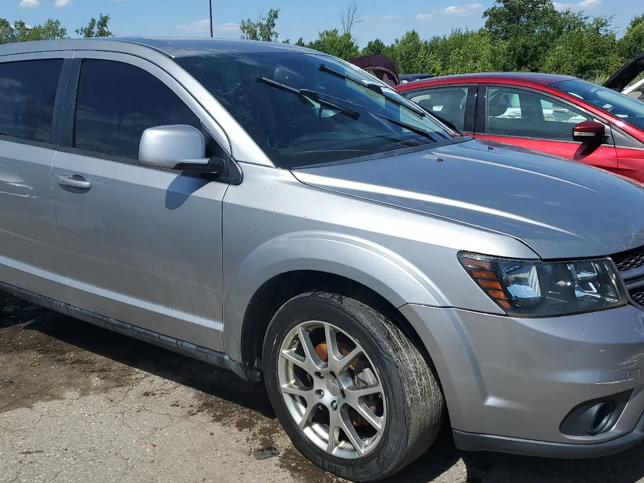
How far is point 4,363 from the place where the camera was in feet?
14.5

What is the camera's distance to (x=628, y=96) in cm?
678

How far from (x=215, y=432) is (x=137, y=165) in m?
1.34

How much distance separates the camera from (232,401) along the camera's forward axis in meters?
3.87

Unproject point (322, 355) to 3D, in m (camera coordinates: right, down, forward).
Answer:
(0.00, 0.47, 3.02)

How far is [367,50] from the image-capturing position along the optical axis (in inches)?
1885

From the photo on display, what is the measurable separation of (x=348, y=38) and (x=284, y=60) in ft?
146

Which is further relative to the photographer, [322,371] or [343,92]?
[343,92]

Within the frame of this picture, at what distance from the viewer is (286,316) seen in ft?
9.91

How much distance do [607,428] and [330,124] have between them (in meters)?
1.82

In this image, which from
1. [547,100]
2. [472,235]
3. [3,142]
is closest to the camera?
[472,235]

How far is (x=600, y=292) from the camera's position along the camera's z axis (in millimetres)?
2604

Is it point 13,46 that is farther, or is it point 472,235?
point 13,46

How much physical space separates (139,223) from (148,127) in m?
0.48

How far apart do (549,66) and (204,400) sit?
120ft

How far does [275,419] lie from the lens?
143 inches

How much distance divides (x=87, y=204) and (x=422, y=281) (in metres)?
1.91

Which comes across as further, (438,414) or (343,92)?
(343,92)

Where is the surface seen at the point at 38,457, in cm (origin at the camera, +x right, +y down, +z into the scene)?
(-129, 98, 328)

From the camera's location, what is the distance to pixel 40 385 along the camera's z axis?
4.11 metres

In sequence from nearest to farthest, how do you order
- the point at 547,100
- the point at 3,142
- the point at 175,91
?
the point at 175,91 → the point at 3,142 → the point at 547,100

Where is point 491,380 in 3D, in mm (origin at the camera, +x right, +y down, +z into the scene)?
(590, 485, 2588)

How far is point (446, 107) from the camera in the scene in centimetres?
667
